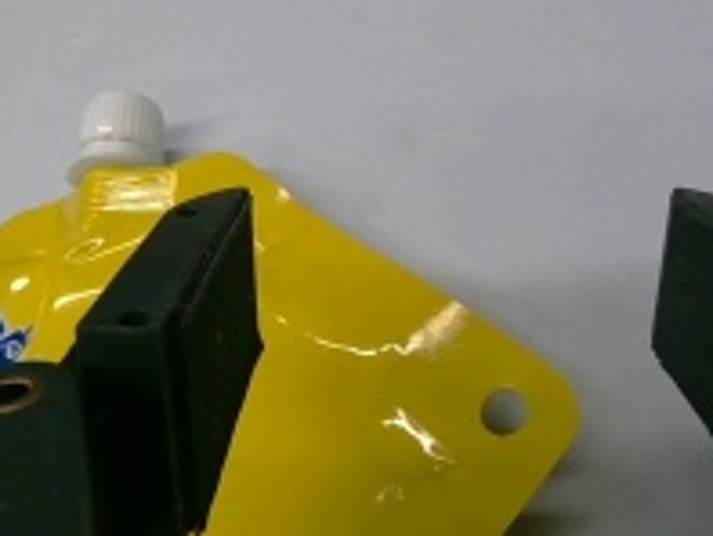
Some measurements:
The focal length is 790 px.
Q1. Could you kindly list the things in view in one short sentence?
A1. In view are a yellow pouch with a white cap, two dark gripper fingers and a plain grey surface.

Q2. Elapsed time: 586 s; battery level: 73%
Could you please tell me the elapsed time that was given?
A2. The elapsed time is 586 s.

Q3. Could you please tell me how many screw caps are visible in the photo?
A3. There is one screw cap visible.

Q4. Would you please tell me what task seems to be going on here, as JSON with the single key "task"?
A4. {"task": "The gripper appears to be positioned to grasp a yellow pouch."}

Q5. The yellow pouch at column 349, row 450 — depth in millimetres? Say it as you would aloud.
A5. One hundred thirty-seven millimetres

